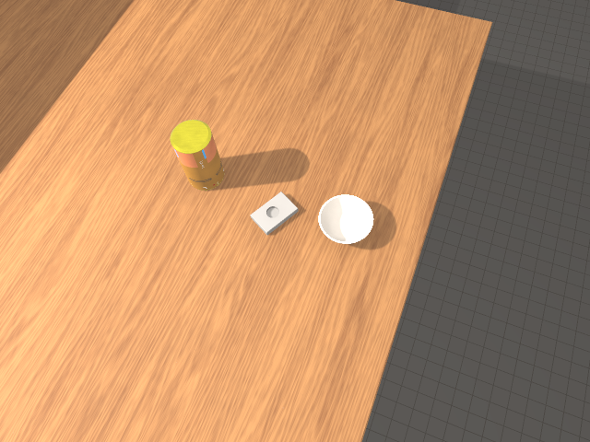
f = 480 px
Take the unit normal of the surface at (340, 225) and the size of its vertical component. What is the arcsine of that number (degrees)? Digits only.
90

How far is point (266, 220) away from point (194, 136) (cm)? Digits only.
18.0

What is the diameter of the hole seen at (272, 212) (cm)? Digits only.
2.2

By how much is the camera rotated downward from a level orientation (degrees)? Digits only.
63

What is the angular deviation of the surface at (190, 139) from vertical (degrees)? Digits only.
90

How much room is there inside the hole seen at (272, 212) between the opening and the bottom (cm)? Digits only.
0.6

